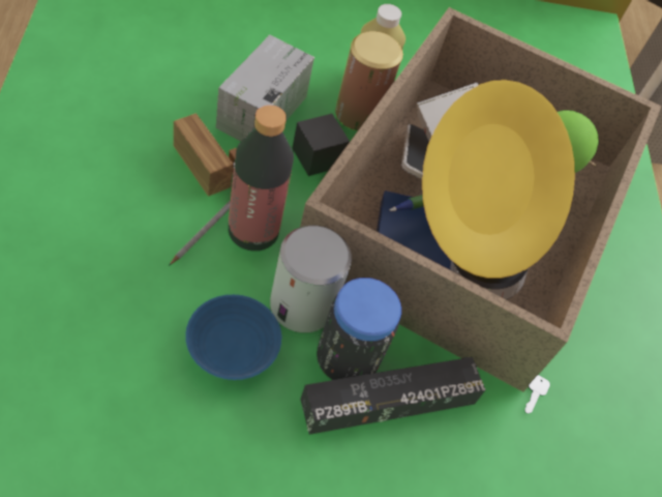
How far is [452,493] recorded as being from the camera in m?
0.819

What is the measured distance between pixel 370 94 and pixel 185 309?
364 millimetres

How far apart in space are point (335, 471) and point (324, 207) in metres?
0.271

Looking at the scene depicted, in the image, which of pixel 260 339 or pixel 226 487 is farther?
pixel 260 339

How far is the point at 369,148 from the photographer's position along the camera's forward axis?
979mm

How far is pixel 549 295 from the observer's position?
0.977m

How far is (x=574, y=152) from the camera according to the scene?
93.2 cm

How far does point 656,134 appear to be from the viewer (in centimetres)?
220.6

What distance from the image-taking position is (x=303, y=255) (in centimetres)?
81.9

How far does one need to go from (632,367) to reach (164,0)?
80.8cm

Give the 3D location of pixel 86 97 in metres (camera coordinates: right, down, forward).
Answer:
(-0.319, -0.196, 1.036)

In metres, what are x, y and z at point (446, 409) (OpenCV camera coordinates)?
(0.124, 0.174, 0.869)

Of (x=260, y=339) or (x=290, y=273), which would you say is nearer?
(x=290, y=273)

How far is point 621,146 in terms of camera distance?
3.563 feet

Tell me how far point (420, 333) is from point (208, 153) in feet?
1.077

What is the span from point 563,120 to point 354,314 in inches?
14.21

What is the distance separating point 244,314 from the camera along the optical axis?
0.881 metres

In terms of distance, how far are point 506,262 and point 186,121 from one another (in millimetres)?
418

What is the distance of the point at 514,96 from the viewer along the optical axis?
34.43 inches

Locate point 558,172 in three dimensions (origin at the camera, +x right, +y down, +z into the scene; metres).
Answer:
(0.258, -0.087, 0.919)
